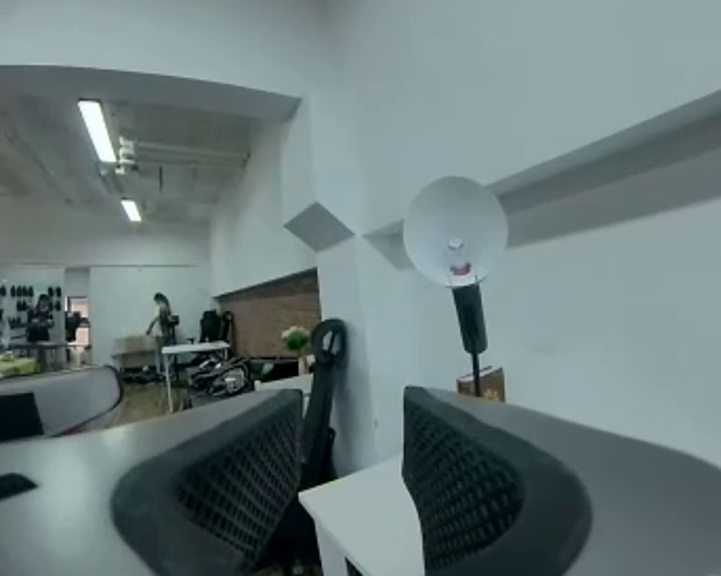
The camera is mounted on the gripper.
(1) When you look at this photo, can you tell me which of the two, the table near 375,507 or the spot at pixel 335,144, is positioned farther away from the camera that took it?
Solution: The spot at pixel 335,144.
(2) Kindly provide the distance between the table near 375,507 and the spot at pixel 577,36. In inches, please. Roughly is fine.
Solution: 44 inches.
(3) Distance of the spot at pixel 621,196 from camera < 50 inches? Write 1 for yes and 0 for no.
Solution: 1
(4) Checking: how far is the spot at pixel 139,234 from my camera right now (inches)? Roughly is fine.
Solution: 205 inches.
